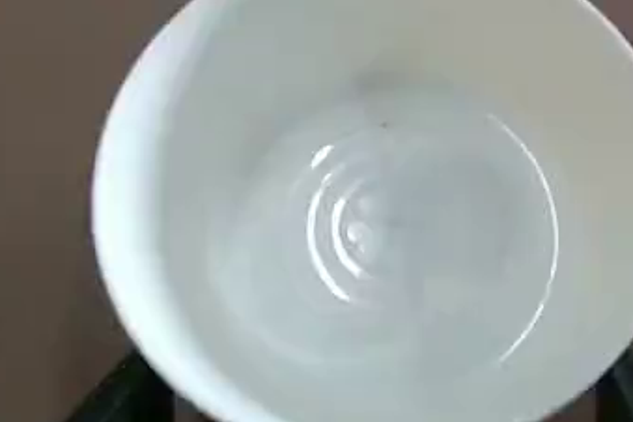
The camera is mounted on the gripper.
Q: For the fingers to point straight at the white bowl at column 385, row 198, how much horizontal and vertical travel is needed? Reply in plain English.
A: Aligning the claw with the white bowl in the gripper frame takes 0.1 inches to the left and 1.1 inches up.
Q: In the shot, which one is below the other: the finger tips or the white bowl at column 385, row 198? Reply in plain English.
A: The finger tips appear below the white bowl at column 385, row 198 in the shot.
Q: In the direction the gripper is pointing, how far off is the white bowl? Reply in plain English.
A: The remaining forward travel before the fingers are even with the white bowl is 1.3 inches.
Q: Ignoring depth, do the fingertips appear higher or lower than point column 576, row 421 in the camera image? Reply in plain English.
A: The fingertips are higher in the camera image.
